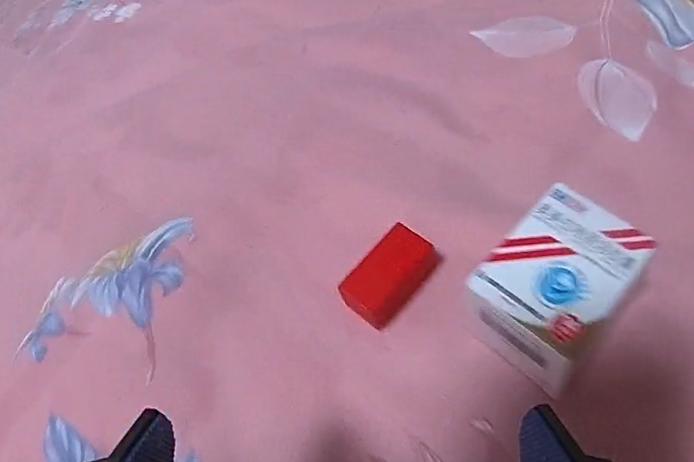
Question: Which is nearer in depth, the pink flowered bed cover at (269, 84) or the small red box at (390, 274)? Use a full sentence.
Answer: When the pink flowered bed cover at (269, 84) and the small red box at (390, 274) are compared by distance to the camera, the closer is the small red box.

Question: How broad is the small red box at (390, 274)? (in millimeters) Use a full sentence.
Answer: The width of the small red box at (390, 274) is 26 mm.

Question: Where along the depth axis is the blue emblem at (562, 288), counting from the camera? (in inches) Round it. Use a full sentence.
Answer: In camera coordinates, the blue emblem at (562, 288) has a depth of 5 in.

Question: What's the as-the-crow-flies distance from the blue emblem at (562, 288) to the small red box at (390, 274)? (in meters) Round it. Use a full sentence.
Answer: The blue emblem at (562, 288) and the small red box at (390, 274) sit about 0.07 m from each other.

